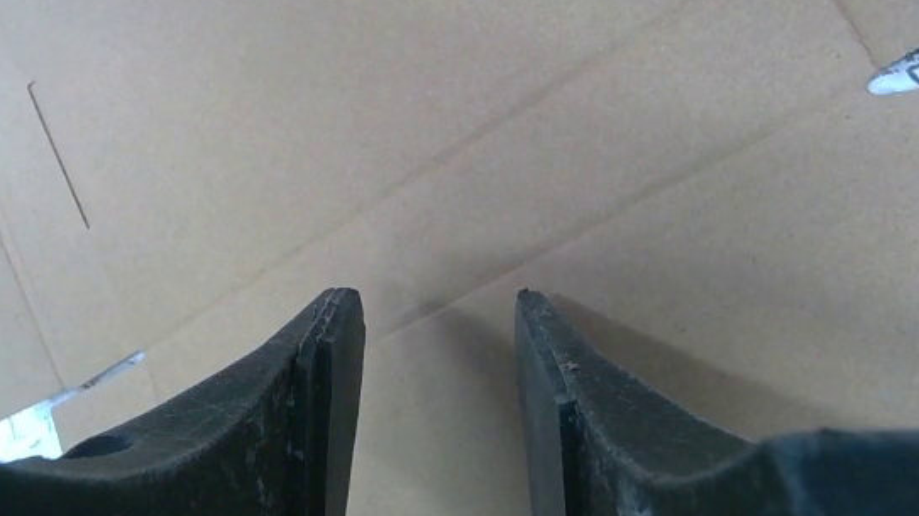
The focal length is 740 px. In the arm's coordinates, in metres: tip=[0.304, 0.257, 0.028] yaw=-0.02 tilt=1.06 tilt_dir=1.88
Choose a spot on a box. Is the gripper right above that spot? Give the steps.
Box: at (435, 56)
Spot straight below the gripper: (474, 305)
Gap right in the picture ≈ -0.007 m
Gap up in the picture ≈ 0.057 m
Picture right, in the arm's axes = (cos(yaw), sin(yaw)) = (cos(-0.02), sin(-0.02)) = (1.000, -0.020)
Picture up, in the arm's axes = (-sin(yaw), cos(yaw)) = (0.020, 1.000)
Move = gap right · picture right + gap up · picture up = -0.007 · (1.000, -0.020) + 0.057 · (0.020, 1.000) = (-0.006, 0.057) m
New position = tip + move = (0.304, 0.257) + (-0.006, 0.057) = (0.298, 0.314) m
Distance to move = √((-0.006)² + 0.057²) = 0.057 m
Lined up (within 0.02 m)? 0.057 ≥ 0.02, so no
